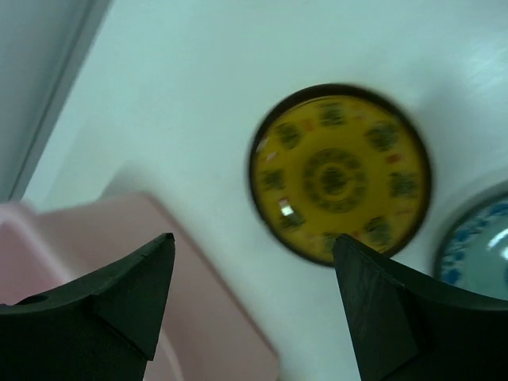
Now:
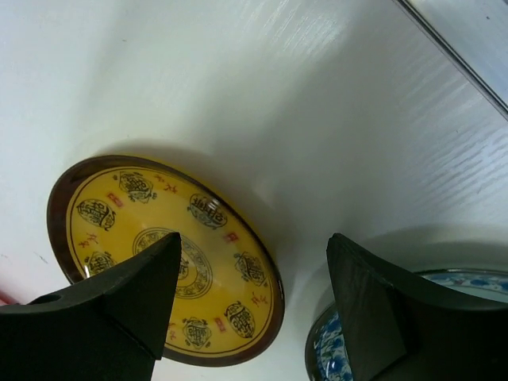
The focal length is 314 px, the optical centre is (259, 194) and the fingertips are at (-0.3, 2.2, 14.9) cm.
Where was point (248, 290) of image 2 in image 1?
[394, 205]
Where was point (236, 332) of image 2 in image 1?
[372, 242]
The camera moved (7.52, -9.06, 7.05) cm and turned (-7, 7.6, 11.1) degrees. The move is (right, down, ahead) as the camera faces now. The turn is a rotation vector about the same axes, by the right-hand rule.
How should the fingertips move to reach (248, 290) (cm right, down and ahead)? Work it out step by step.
In image 1: (394, 205)
Lens distortion: small
Without the rotation = (394, 205) rotated by (7, -7.6, -11.1) degrees = (344, 146)
Disparity in y = 146 − 290 = -144 px
Pixels from centre = 146 − 194 = -48 px
Depth = (focal length × move down − pixels from centre × move ahead) ÷ disparity = (314 × (-9.06) − (-48) × 7.05) ÷ (-144) = (-2844.84 − (-338.4)) ÷ (-144) = -2506.44 ÷ (-144) = 17.4 cm
Right of the camera = (x − centre x) × depth ÷ focal length = (248 − 259) × 17.4 ÷ 314 = -0.6 cm
Down from the camera = (y − centre y) × depth ÷ focal length = (290 − 194) × 17.4 ÷ 314 = 5.3 cm
Offset = (right, down, depth) − fingertips = (-0.6, 5.3, 17.4) − (-0.3, 2.2, 14.9) = (-0.3, 3.1, 2.5) cm
Between the fingers? no
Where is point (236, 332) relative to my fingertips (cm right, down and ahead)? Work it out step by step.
In image 1: (372, 242)
Lens distortion: small
Without the rotation = (372, 242) rotated by (7, -7.6, -11.1) degrees = (330, 185)
Disparity in y = 185 − 332 = -147 px
Pixels from centre = 185 − 194 = -9 px
Depth = (focal length × move down − pixels from centre × move ahead) ÷ disparity = (314 × (-9.06) − (-9) × 7.05) ÷ (-147) = (-2844.84 − (-63.45)) ÷ (-147) = -2781.39 ÷ (-147) = 18.9 cm
Right of the camera = (x − centre x) × depth ÷ focal length = (236 − 259) × 18.9 ÷ 314 = -1.4 cm
Down from the camera = (y − centre y) × depth ÷ focal length = (332 − 194) × 18.9 ÷ 314 = 8.3 cm
Offset = (right, down, depth) − fingertips = (-1.4, 8.3, 18.9) − (-0.3, 2.2, 14.9) = (-1.1, 6.1, 4.0) cm
Between the fingers? no
